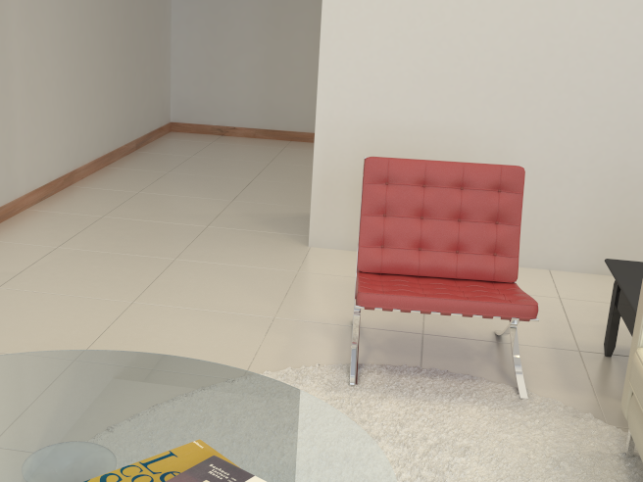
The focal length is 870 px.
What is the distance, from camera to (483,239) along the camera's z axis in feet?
12.4

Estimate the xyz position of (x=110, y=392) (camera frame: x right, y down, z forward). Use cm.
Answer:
(-59, 43, 242)

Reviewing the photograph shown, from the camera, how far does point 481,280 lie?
3.79 meters

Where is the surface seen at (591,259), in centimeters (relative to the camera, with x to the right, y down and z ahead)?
(154, 10, 501)

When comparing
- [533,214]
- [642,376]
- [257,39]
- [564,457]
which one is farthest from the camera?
[257,39]

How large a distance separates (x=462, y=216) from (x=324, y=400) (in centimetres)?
104

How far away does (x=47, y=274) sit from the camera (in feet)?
14.7

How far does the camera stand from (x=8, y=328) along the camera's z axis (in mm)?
3792

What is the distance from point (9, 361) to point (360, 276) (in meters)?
1.61

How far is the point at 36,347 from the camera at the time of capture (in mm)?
3625

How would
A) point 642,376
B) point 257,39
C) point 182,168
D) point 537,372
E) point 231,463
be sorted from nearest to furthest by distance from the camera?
point 231,463, point 642,376, point 537,372, point 182,168, point 257,39

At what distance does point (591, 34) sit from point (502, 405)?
2.29 meters

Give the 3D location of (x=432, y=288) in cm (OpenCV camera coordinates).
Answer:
(46, 20, 358)

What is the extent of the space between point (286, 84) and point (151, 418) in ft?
21.1

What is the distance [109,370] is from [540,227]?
3.12 meters

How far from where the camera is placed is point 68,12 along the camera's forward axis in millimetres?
6037

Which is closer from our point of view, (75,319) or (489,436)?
(489,436)

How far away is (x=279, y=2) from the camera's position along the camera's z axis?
26.9ft

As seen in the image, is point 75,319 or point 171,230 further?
point 171,230

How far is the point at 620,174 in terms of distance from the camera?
15.9ft

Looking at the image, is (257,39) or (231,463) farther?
(257,39)

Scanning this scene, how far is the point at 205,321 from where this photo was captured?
4.01 metres

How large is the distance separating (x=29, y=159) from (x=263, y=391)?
375 cm
